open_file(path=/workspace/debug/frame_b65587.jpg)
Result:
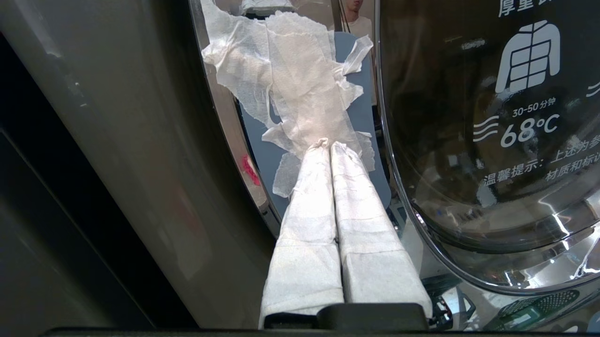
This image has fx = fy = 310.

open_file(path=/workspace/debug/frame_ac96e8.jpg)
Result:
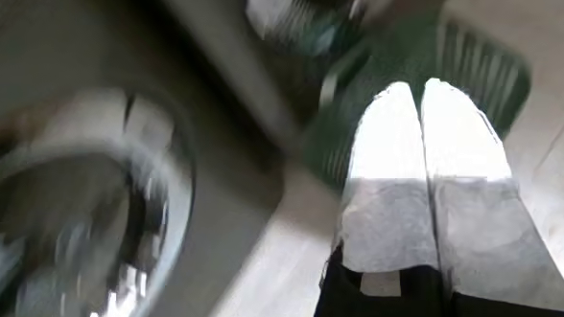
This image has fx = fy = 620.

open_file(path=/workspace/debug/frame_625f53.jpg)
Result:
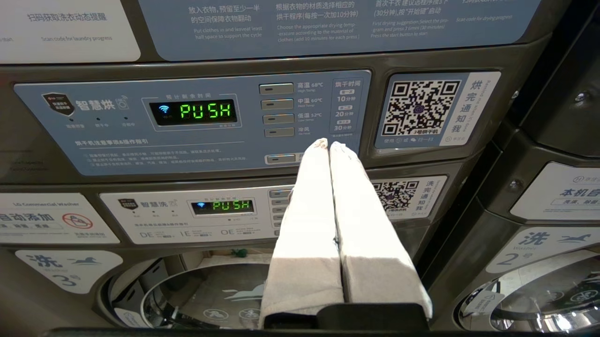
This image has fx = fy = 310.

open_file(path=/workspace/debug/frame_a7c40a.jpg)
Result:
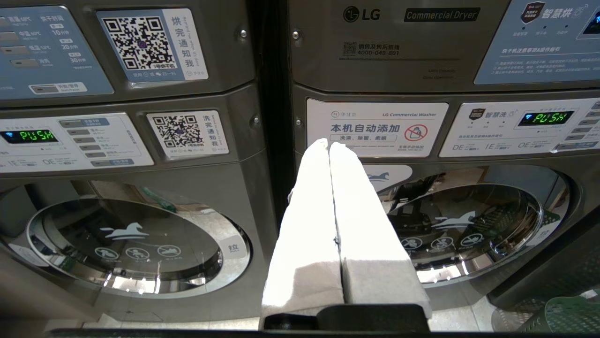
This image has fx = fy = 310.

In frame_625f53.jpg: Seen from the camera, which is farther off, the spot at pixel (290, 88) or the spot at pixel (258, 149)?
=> The spot at pixel (258, 149) is further away.
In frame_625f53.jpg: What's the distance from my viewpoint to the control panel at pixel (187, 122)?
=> Around 269 millimetres.
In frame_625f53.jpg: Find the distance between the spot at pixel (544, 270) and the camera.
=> The camera is 566 millimetres from the spot at pixel (544, 270).
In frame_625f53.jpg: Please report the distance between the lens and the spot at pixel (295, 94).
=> About 255 millimetres from the camera.
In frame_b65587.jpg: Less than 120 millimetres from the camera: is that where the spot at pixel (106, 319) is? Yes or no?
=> No
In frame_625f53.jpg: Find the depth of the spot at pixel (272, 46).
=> Roughly 224 millimetres.
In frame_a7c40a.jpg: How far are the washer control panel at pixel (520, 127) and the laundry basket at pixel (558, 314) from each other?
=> 840 millimetres
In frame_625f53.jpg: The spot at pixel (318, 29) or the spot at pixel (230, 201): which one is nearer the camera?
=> The spot at pixel (318, 29) is in front.
